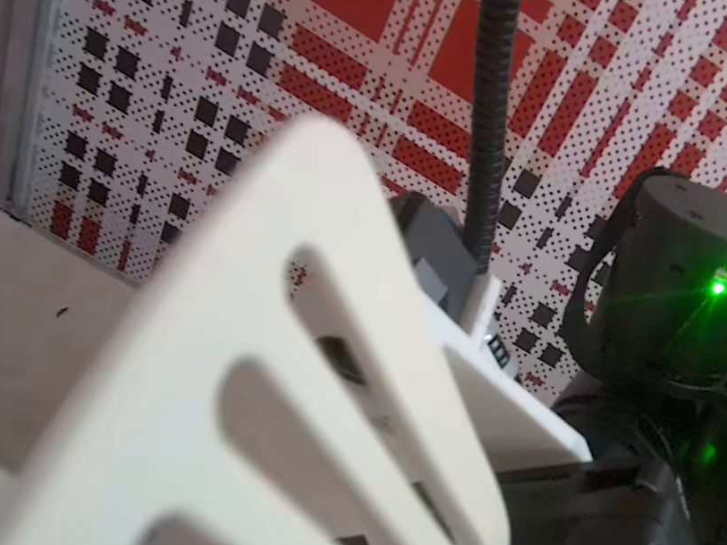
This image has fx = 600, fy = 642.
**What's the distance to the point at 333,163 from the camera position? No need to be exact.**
6 cm

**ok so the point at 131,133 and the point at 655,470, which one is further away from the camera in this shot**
the point at 131,133

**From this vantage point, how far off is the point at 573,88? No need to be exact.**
49 cm

